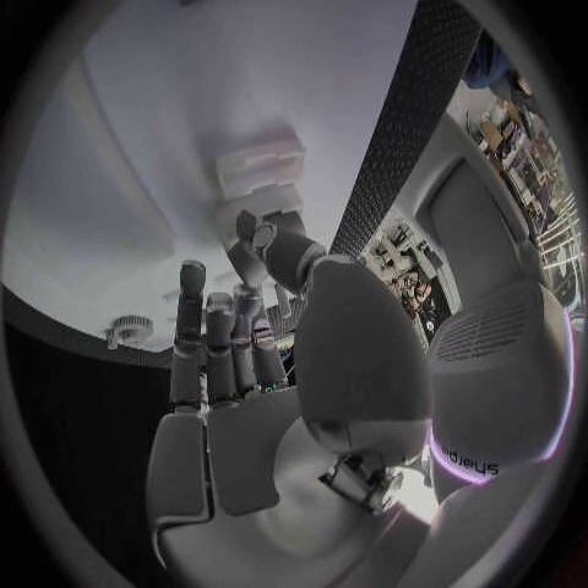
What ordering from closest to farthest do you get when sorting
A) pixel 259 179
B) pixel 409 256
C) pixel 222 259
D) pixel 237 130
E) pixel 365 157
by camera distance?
pixel 237 130 → pixel 259 179 → pixel 365 157 → pixel 222 259 → pixel 409 256

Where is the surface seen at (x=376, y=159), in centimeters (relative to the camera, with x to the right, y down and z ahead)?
(8.5, -10.5, 12.8)

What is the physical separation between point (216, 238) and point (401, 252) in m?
2.417

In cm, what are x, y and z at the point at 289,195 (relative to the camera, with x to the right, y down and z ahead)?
(0.0, -5.9, 11.5)

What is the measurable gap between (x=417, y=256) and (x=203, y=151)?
8.265 ft

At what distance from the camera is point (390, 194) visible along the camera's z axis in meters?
0.183

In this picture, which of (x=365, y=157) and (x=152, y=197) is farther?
(x=365, y=157)

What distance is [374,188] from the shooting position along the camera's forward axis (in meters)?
0.163

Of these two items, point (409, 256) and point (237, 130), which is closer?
point (237, 130)

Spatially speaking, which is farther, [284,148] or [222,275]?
[222,275]

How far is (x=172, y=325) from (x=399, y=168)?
0.366m

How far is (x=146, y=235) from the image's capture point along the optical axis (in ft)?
0.316

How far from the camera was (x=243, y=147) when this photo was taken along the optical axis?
84 millimetres

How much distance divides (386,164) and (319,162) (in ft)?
0.287

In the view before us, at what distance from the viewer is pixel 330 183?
0.435ft

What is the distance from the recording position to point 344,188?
0.470ft

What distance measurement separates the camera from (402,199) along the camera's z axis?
0.259m

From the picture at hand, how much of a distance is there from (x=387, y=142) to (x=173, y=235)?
0.656ft

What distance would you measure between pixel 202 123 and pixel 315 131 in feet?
0.233

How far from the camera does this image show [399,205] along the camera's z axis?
26.8 cm

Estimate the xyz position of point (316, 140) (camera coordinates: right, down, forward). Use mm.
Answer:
(19, -86, 95)

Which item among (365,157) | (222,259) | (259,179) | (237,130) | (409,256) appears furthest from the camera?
(409,256)

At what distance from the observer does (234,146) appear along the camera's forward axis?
81 mm
